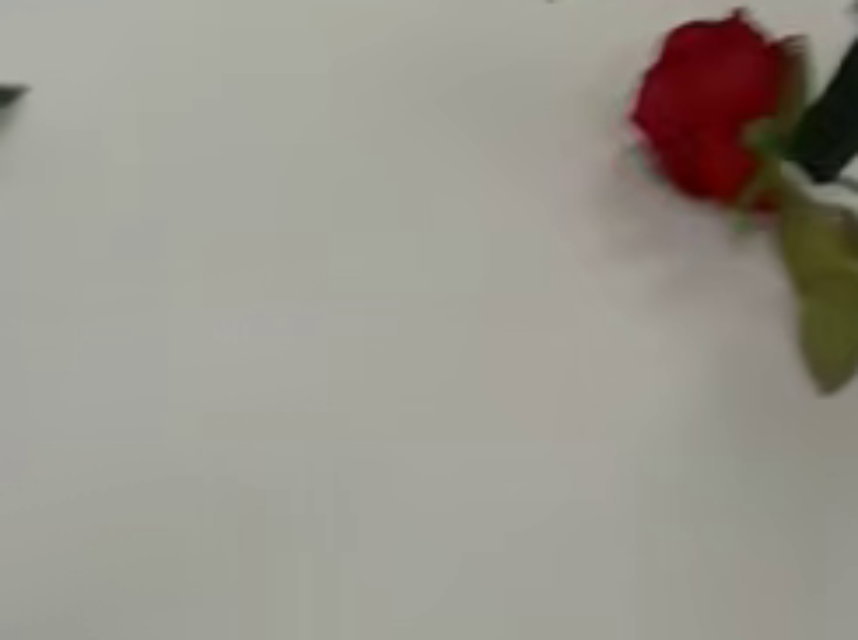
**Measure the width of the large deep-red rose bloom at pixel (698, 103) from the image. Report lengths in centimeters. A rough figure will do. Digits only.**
5

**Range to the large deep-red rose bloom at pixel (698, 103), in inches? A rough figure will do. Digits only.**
22

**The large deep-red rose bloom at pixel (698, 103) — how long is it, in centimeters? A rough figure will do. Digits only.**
8

